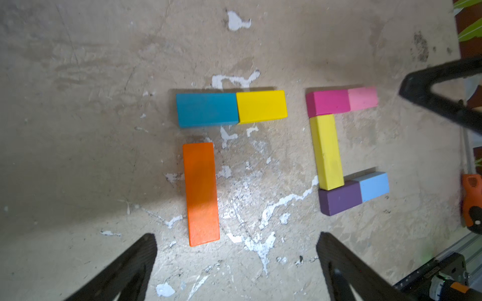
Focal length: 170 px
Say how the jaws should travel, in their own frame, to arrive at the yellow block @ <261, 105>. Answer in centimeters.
Right: 2.5 cm / up: 4.3 cm / forward: 12.3 cm.

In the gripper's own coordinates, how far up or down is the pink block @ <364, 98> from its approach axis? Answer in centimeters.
Up: 3.8 cm.

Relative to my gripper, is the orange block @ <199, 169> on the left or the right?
Left.

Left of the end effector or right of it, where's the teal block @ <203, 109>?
Left.

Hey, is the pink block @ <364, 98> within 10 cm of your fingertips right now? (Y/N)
N.

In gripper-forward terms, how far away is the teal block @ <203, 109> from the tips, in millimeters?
100 mm.

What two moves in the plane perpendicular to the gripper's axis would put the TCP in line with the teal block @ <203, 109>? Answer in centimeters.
Left: 3.5 cm / up: 4.6 cm.

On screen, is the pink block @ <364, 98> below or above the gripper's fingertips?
Above.

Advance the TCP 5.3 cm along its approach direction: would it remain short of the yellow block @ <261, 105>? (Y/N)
Y.

